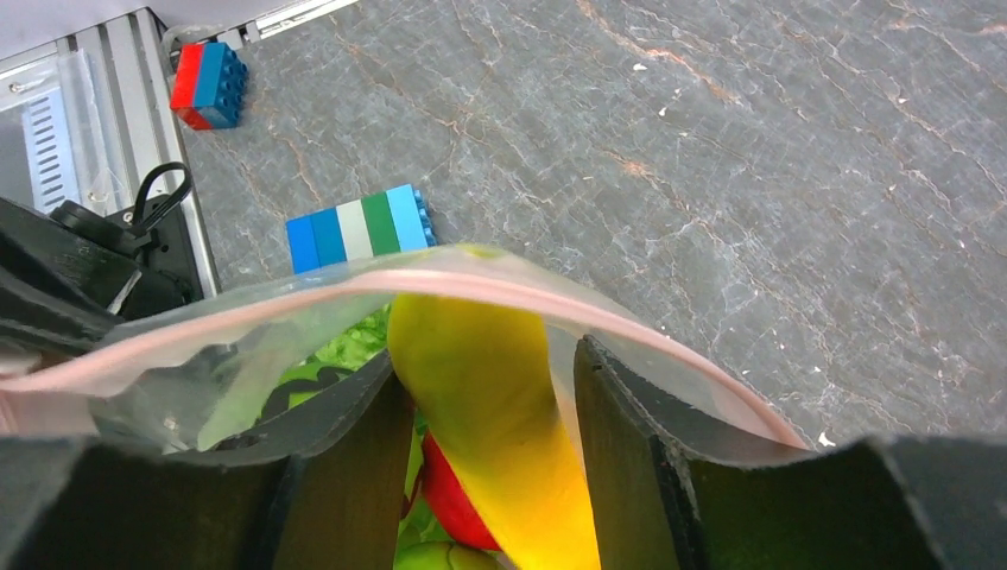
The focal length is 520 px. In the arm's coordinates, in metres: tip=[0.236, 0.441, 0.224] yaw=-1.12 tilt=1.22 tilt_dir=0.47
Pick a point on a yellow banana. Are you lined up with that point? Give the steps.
Yellow banana: pixel (467, 344)
Going straight down, the gripper lands at: (495, 344)
Offset right in the image: about -0.004 m
Offset up in the image: about -0.007 m
Image right, in the arm's axes = (cos(yaw), sin(yaw)) = (cos(-1.12), sin(-1.12)) = (0.436, -0.900)
Image up, in the arm's axes = (-sin(yaw), cos(yaw)) = (0.900, 0.436)
Move = offset right * image right + offset up * image up = -0.004 * (0.436, -0.900) + (-0.007) * (0.900, 0.436) = (-0.008, 0.001) m
Target = tip + move = (0.236, 0.441) + (-0.008, 0.001) = (0.228, 0.442) m
Distance to move = sqrt((-0.008)^2 + 0.001^2) = 0.008 m
Lined up (within 0.02 m)? 0.008 < 0.02, so yes
